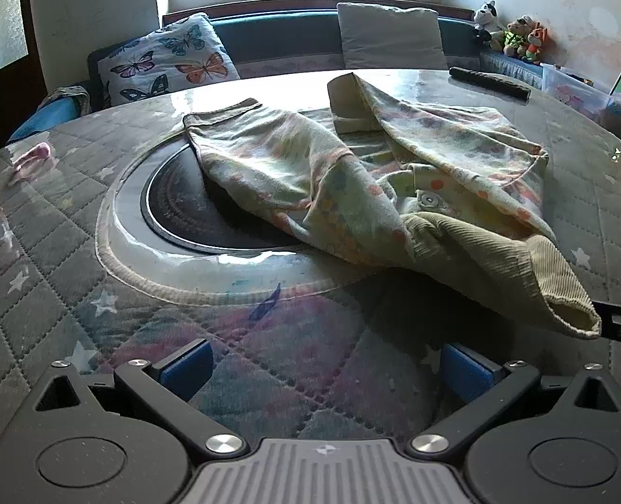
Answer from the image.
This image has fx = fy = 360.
(1) Where in the image can you see the butterfly pillow? Answer skip if you can't see it.
Solution: (169, 59)
(2) Can the camera see the round quilted table right now? Answer yes or no.
Solution: yes
(3) Estimate the distance that separates the spot at pixel (227, 418) and the black round plate at (174, 204). Answer skip if you can't see it.
Solution: I get 195 mm.
(4) need distance the spot at pixel (248, 90) to the spot at pixel (242, 131)
Solution: ~201 mm
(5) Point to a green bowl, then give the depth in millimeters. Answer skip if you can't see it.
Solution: skip
